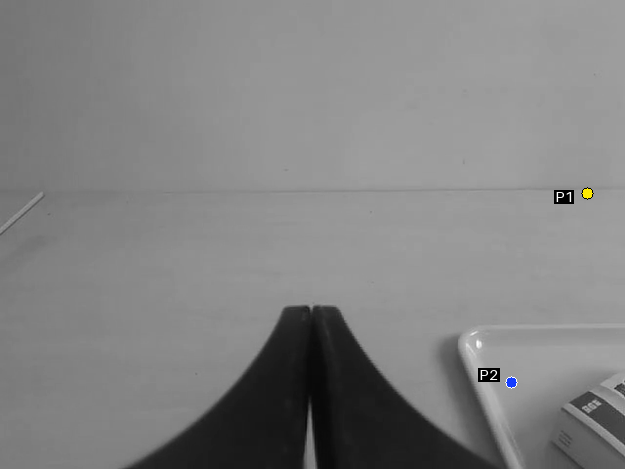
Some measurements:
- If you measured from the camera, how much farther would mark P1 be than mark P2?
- 299 mm
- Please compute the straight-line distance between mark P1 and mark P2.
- 408 mm
